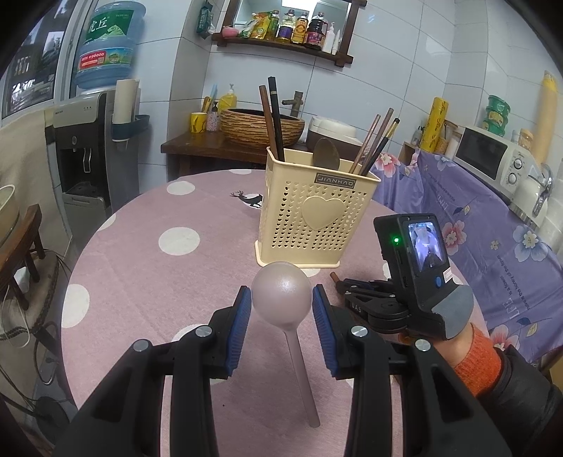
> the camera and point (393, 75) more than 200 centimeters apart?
no
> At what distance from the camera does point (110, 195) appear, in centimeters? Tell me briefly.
From the lens, point (110, 195) is about 66.4 centimeters away.
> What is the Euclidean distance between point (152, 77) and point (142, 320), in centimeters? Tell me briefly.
Measured in 3D, the distance from point (152, 77) to point (142, 320) is 94.8 centimeters.
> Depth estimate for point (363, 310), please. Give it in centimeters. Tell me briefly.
The distance between the lens and point (363, 310) is 18.2 centimeters.
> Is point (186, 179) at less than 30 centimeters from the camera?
no
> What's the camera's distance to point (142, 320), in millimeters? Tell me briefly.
The distance from the camera to point (142, 320) is 193 millimeters.
